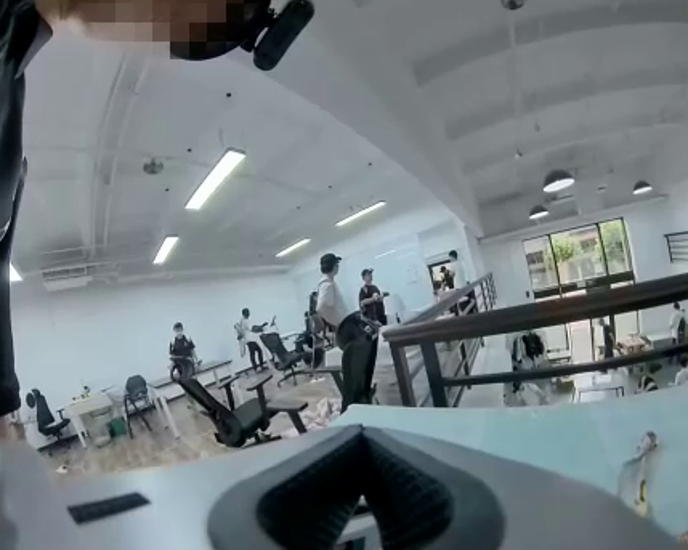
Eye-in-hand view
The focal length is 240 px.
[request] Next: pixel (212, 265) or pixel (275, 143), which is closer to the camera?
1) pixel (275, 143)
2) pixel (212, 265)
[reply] 1
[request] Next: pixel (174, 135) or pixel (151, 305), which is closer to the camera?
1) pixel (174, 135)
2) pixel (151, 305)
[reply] 1
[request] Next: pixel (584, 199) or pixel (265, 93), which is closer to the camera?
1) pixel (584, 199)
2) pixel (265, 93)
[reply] 2
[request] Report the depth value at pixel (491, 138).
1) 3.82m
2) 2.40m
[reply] 1
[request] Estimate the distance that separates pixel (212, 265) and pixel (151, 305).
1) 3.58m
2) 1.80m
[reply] 2
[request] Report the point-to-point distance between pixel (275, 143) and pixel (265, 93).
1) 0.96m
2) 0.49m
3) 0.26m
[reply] 1
